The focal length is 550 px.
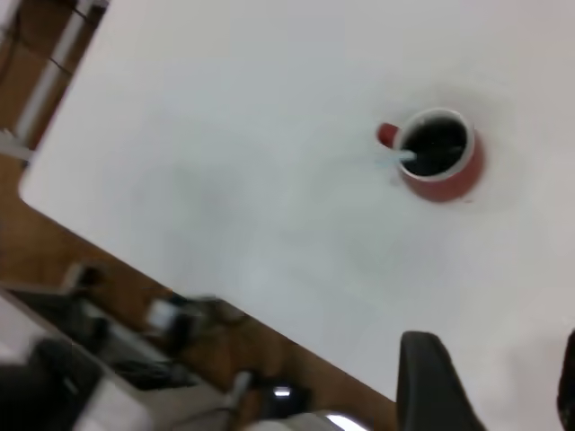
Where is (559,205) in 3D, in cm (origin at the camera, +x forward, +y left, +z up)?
(58.7, -29.4, 1.6)

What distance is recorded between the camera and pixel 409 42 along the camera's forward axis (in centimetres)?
70.7

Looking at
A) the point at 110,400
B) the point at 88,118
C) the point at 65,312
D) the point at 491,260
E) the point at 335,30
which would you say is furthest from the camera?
the point at 65,312

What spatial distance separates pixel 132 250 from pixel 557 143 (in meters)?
0.578

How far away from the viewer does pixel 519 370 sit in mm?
563

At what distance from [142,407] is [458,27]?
1008mm

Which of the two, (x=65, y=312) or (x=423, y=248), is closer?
(x=423, y=248)

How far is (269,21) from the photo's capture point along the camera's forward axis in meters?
0.810

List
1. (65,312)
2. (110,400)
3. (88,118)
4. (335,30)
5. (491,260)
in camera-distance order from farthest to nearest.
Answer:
(65,312), (110,400), (88,118), (335,30), (491,260)

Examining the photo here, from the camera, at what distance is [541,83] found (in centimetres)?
62.4

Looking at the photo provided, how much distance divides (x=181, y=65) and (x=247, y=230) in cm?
30.4

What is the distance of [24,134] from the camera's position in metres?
2.081

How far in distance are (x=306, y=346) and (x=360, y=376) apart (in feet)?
0.246

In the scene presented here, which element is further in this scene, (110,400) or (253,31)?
(110,400)

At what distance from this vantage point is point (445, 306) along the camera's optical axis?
0.609 meters

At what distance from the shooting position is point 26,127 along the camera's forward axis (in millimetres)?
2078

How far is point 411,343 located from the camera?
11.7cm

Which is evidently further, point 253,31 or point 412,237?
point 253,31

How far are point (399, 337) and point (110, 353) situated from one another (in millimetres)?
1301

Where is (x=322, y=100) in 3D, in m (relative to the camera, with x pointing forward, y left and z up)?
(0.741, -0.053, 0.163)

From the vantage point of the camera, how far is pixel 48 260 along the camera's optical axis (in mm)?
2089

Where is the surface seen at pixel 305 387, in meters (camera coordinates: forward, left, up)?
(1.594, -0.067, -0.487)

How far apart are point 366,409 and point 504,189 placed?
3.459ft
